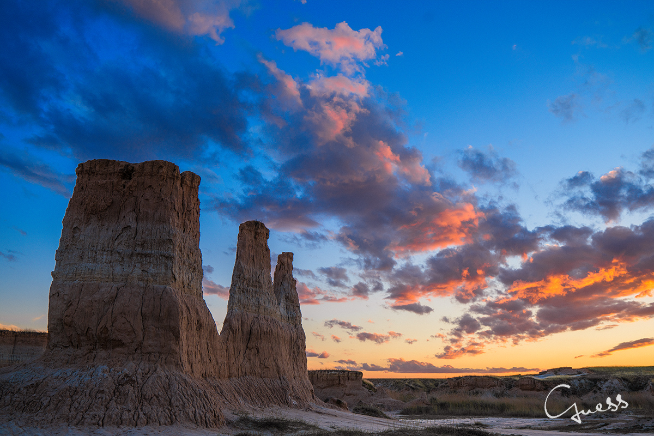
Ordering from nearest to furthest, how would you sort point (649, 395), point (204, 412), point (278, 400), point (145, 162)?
point (204, 412), point (145, 162), point (278, 400), point (649, 395)

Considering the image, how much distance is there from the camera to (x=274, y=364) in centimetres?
2495

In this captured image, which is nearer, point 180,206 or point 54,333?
point 54,333

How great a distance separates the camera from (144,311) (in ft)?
50.1

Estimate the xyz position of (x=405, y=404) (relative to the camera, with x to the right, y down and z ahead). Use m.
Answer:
(8.54, 20.33, 45.38)

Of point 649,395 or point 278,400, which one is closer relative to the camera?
point 278,400

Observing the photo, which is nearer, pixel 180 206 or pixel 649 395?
pixel 180 206

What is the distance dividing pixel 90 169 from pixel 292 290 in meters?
17.2

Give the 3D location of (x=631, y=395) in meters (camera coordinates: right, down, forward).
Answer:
(24.71, 14.44, 33.72)

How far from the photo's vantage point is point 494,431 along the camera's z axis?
20891 mm

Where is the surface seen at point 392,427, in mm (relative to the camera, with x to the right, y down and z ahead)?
(3268, 10428, 20672)

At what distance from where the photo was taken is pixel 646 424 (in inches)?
811

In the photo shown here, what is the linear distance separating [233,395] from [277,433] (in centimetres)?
490

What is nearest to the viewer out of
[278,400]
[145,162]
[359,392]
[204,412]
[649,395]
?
[204,412]

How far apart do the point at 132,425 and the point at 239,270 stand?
488 inches

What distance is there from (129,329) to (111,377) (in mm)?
1729

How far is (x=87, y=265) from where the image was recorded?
618 inches

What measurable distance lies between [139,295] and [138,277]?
0.81 m

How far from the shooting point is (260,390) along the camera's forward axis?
894 inches

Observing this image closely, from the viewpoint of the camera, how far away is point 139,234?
16.6m

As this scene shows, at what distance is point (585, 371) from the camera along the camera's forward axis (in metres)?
60.1

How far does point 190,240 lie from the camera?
61.0ft

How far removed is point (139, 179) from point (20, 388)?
334 inches
